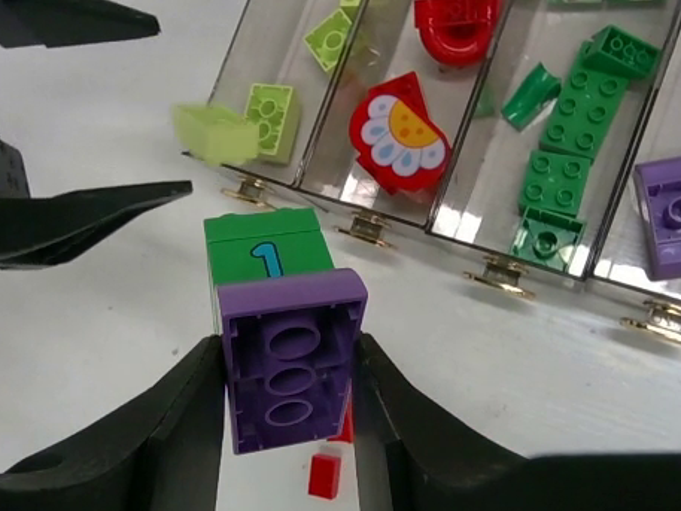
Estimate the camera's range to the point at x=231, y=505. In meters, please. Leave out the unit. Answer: 0.380
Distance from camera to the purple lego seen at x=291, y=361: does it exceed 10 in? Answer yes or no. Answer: no
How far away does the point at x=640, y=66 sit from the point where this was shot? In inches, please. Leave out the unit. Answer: 12.7
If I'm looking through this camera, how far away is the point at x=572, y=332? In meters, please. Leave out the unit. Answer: 0.330
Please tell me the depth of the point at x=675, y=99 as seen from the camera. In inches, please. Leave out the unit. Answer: 13.1
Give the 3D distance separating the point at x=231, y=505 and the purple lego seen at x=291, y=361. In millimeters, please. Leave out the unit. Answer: 283
